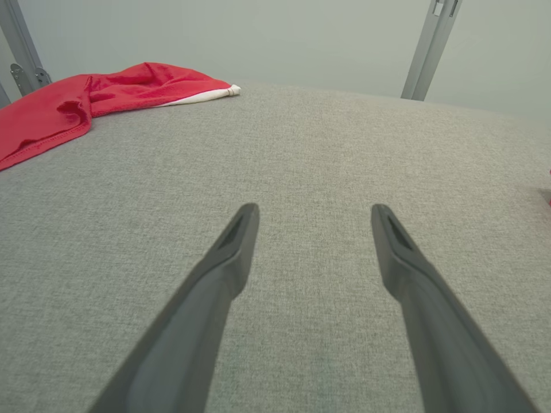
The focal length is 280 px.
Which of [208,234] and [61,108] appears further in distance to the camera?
[61,108]

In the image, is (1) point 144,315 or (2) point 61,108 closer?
(1) point 144,315

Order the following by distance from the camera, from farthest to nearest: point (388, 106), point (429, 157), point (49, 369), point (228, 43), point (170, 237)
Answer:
point (228, 43) → point (388, 106) → point (429, 157) → point (170, 237) → point (49, 369)

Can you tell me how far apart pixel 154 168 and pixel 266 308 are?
153 millimetres

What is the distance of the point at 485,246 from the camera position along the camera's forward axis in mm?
194

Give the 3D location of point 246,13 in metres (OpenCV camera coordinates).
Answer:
(-0.061, -0.405, 0.580)

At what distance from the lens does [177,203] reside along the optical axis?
0.216 meters

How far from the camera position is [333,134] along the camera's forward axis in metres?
0.293

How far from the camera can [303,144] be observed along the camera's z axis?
0.903 ft

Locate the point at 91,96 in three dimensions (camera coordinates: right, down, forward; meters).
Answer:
(-0.206, -0.124, 0.328)

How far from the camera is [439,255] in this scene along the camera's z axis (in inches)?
7.38

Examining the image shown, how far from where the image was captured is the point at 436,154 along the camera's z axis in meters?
0.275

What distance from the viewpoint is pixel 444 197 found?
0.229 meters

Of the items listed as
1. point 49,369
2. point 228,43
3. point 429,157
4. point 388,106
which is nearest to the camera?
point 49,369

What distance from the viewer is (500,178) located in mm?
251

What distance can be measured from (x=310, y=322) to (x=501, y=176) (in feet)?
0.795

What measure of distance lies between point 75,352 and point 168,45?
66.2 centimetres

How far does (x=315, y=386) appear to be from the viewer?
0.461 feet

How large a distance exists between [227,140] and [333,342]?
0.202 meters

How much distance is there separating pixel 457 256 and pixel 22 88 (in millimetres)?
959

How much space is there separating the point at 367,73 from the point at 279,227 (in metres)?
0.588

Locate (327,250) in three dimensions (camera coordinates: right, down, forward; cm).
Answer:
(3.5, 3.0, 19.0)

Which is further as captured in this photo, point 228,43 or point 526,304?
point 228,43
